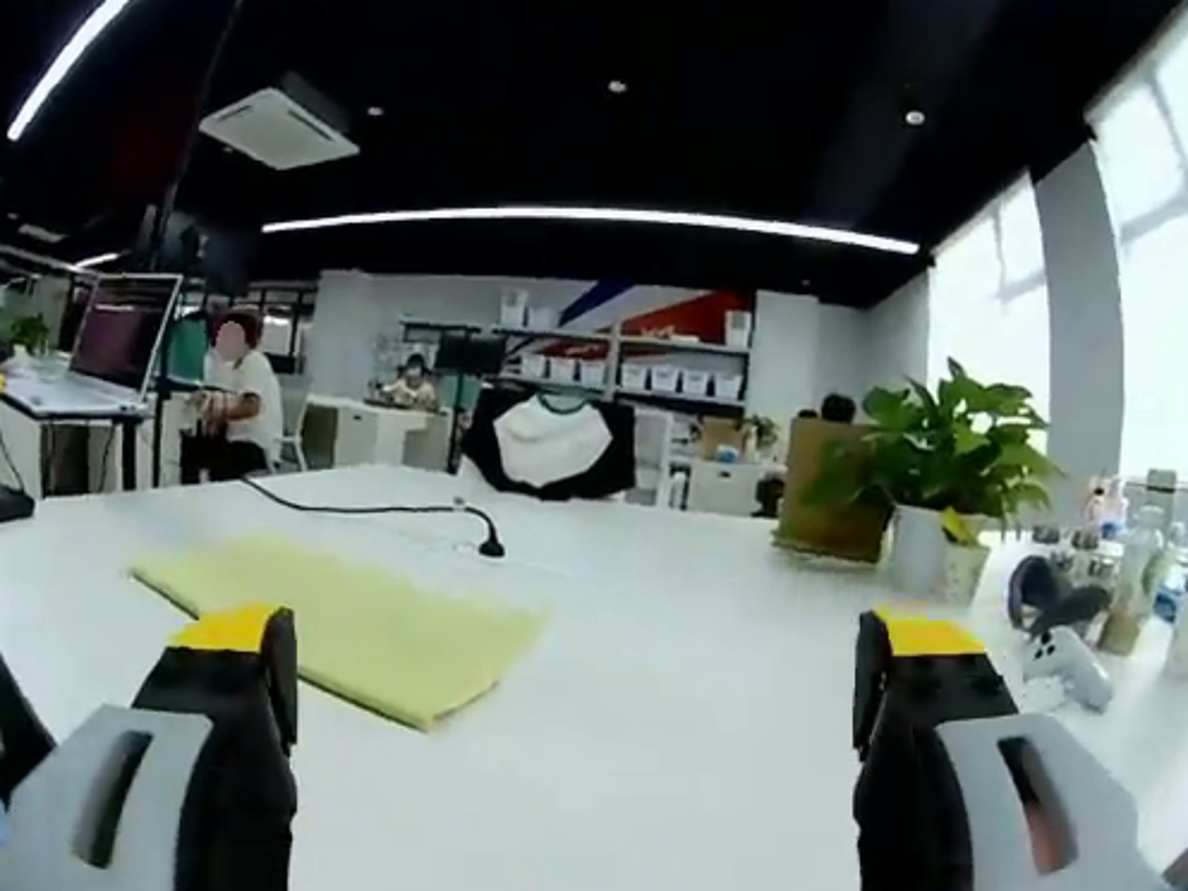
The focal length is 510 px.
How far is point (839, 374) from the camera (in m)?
4.95
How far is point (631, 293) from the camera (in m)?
5.54
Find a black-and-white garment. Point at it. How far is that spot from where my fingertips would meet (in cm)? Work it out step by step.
Where the fingertips would meet: at (619, 594), depth ≈ 12.8 cm
Black-and-white garment: at (537, 444), depth ≈ 134.9 cm
Ahead = object depth − fingertip depth = 134.9 − 12.8 = 122.1 cm
Right of the fingertips ≈ -11.8 cm
Down from the fingertips ≈ 9.6 cm
Straight-line distance = √(ahead² + right² + down²) = √(122.1² + (-11.8)² + 9.6²) = 123.0 cm
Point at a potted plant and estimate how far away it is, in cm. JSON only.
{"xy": [947, 456], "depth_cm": 58.3}
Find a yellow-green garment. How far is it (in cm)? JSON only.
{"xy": [394, 647], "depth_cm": 35.9}
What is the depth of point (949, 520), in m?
0.56
